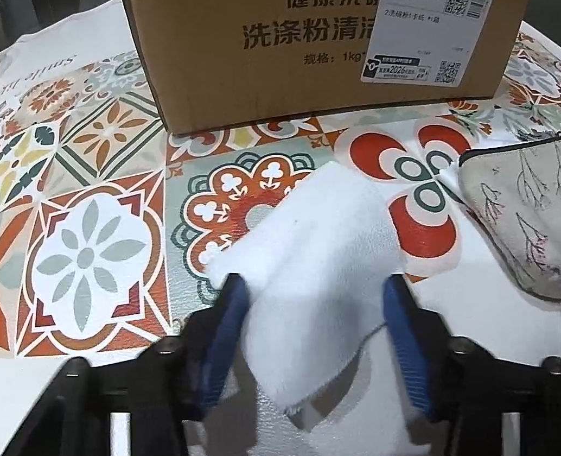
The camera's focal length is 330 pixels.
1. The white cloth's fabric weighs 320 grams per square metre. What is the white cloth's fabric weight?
320 grams per square metre
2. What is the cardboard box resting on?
The patterned table covering
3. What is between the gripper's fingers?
A white cloth
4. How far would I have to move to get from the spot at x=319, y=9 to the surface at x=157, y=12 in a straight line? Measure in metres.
0.076
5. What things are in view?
A brown cardboard box, a white cloth, a grey patterned fabric item, a patterned table covering and black gripper fingers.
